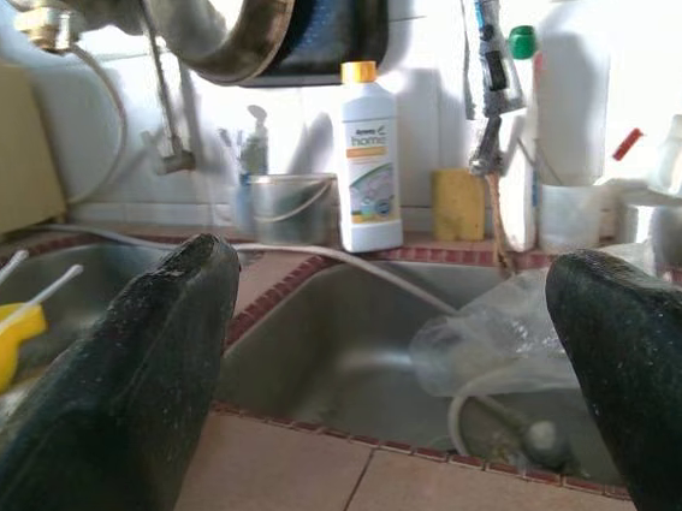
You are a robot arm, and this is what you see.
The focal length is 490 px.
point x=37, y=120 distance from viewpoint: 82.5cm
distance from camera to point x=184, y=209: 80.5cm
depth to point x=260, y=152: 65.2cm
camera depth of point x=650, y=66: 49.1cm
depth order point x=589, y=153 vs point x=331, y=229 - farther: point x=331, y=229
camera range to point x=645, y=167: 48.5cm
